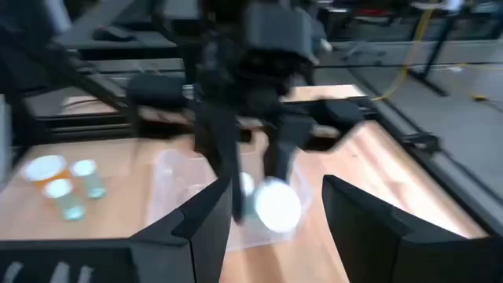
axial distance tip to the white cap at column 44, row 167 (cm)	21.4
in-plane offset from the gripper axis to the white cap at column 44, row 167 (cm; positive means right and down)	[-30.4, 9.9]
